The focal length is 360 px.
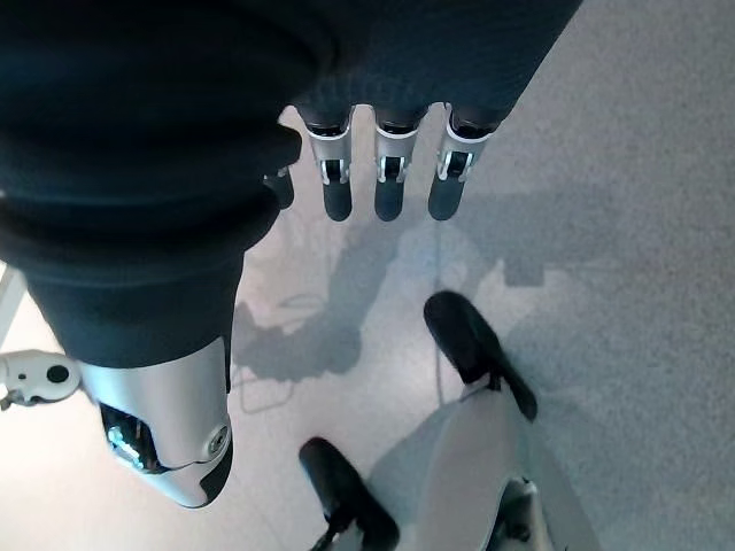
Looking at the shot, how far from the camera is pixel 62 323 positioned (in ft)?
0.24

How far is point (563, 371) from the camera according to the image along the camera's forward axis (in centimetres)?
46.8

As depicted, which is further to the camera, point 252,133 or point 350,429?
point 350,429

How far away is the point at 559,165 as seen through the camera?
1.514ft

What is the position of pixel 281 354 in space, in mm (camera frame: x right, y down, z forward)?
(-118, 106, 640)

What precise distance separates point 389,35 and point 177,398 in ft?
0.31

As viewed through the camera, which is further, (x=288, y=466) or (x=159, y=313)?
(x=288, y=466)

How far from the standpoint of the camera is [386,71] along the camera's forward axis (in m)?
0.08

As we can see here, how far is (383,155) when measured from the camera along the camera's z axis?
0.535 feet

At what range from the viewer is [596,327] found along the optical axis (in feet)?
1.48

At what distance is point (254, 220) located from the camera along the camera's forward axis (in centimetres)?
7.4

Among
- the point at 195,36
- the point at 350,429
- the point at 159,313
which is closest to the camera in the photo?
the point at 195,36

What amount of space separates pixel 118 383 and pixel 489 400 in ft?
1.18

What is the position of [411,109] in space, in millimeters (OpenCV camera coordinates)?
(18, -52, 103)

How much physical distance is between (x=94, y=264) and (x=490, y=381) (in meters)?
0.43

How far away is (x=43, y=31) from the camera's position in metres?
0.04

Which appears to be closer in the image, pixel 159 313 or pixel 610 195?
pixel 159 313

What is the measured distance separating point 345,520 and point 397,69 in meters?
0.58

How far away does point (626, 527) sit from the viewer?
44.1 cm

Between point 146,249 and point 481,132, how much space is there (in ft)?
0.36

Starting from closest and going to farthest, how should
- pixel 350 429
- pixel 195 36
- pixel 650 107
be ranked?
1. pixel 195 36
2. pixel 650 107
3. pixel 350 429

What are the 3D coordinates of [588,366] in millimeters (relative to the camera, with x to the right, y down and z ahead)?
(299, 91, 456)

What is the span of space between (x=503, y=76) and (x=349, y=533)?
0.58 m
